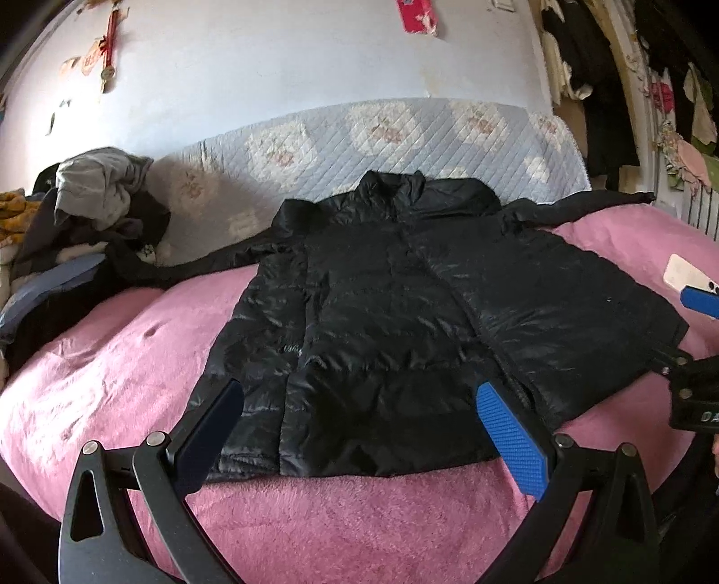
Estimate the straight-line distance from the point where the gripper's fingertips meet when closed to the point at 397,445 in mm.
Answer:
66

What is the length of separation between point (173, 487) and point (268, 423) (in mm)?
123

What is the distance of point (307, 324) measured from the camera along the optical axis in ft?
0.961

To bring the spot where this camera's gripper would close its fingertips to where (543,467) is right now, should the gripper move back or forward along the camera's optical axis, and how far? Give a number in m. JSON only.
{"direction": "back", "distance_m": 0.078}

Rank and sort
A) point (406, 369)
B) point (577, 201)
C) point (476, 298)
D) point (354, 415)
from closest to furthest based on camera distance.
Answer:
point (354, 415) → point (406, 369) → point (476, 298) → point (577, 201)

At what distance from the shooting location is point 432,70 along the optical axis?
26.02 inches

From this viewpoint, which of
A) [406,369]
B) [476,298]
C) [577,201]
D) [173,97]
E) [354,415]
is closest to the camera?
[354,415]

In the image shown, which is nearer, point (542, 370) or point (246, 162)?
point (542, 370)

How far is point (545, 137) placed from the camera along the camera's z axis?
2.079 feet

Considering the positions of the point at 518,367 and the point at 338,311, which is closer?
the point at 518,367

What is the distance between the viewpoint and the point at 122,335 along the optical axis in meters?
0.314

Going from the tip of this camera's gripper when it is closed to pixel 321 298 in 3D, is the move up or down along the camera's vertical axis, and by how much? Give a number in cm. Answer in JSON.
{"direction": "up", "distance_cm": 3.6}

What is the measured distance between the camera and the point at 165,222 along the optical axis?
0.705 metres

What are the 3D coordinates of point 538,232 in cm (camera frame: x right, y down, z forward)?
(34.6, -13.0, 44.1)

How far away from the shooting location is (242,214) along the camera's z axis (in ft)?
2.355

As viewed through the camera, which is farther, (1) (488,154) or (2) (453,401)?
(1) (488,154)

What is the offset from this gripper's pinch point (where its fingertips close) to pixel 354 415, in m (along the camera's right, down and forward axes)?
(-0.003, 0.044, 0.045)

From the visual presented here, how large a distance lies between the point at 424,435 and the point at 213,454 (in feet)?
0.430

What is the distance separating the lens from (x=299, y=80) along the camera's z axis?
2.195 feet

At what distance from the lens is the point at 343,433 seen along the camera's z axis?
0.519 ft

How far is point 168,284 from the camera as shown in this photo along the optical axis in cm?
54.4

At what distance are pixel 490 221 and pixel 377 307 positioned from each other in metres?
0.375

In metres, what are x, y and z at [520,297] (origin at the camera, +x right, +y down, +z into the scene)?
(0.183, -0.003, 0.274)

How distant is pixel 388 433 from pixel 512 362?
0.125 m

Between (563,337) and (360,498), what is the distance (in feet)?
0.707

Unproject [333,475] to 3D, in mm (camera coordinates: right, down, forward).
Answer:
(-14, 97, 130)

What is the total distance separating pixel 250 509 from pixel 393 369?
0.507ft
